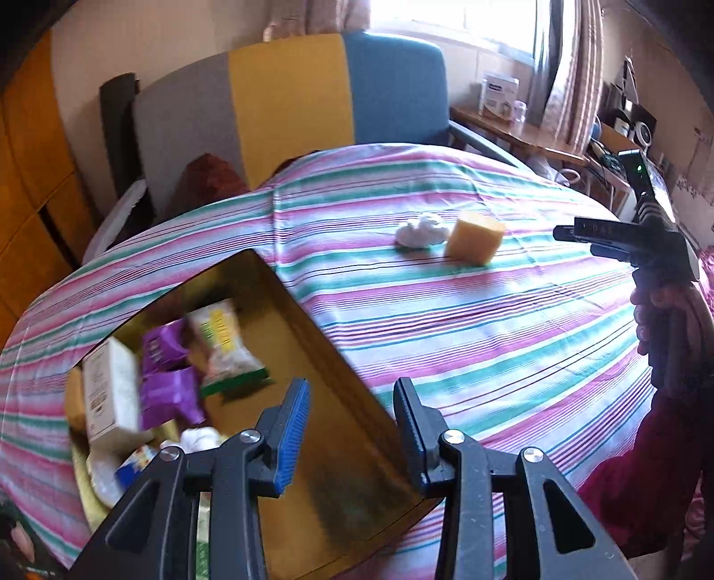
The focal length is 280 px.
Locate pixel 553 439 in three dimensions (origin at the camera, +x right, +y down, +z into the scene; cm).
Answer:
(18.8, 11.9, 18.3)

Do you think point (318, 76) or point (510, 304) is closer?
point (510, 304)

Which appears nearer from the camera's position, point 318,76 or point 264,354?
point 264,354

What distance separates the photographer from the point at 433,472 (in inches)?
2.50

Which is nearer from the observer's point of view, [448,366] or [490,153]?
[448,366]

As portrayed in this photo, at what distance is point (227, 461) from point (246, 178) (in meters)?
0.944

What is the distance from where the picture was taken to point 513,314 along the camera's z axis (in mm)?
278

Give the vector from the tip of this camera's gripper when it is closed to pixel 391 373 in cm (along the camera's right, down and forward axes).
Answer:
(3.6, 2.0, 10.3)

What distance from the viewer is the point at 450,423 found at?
0.203 metres

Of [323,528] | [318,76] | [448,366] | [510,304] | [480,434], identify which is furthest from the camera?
[318,76]

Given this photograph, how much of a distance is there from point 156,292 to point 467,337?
15.48 inches

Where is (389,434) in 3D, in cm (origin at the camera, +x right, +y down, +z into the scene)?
(2.7, 8.7, 17.9)

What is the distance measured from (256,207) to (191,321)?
242mm

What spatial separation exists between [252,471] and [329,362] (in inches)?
6.36

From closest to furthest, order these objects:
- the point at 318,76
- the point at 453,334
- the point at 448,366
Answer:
the point at 448,366
the point at 453,334
the point at 318,76

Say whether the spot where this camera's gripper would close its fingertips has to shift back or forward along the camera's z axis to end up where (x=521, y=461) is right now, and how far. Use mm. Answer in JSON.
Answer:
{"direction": "back", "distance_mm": 73}

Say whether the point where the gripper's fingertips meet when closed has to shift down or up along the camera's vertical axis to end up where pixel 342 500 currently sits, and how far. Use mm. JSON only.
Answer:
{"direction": "down", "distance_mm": 107}

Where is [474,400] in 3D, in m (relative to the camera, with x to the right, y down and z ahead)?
(0.108, 0.078, 0.216)

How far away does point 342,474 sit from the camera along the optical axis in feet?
0.598

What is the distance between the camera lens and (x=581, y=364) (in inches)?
9.01

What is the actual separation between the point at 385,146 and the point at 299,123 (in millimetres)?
459

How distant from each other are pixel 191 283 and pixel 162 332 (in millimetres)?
59

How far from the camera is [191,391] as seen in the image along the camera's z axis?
200 millimetres

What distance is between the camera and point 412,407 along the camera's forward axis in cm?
8.8

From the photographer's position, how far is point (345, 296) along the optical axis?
0.955 ft

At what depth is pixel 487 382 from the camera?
0.226 m

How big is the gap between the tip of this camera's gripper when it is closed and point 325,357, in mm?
98
